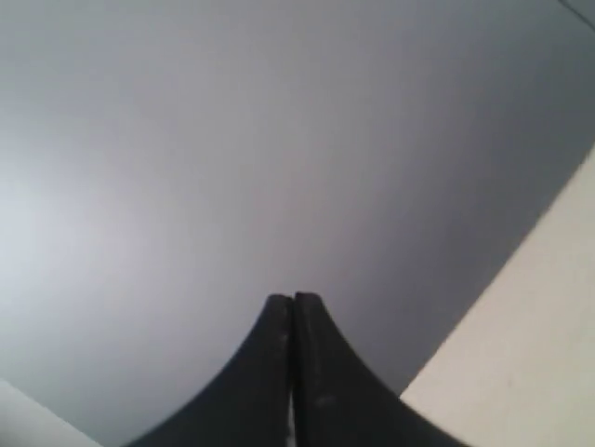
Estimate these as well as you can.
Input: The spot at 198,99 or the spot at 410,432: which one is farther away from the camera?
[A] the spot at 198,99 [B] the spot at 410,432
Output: [A]
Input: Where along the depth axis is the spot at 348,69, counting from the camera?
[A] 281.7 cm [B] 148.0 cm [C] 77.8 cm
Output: [C]
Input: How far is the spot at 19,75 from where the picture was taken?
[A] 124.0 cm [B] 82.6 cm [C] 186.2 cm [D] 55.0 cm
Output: [B]
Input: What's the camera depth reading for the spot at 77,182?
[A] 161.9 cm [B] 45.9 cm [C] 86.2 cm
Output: [C]
